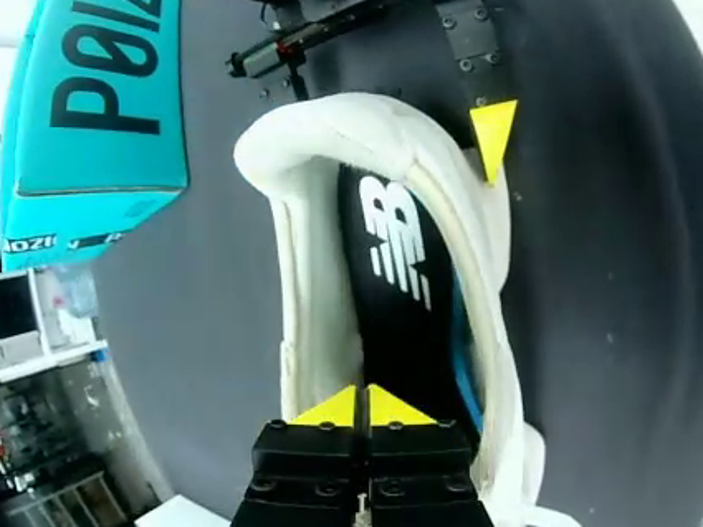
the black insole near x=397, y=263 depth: 15.7 cm.
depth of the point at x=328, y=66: 20.2 cm.
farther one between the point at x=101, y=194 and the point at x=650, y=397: The point at x=101, y=194.
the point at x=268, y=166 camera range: 9.8 cm.
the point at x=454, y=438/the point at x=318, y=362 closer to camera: The point at x=454, y=438.
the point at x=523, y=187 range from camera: 16.0 cm.
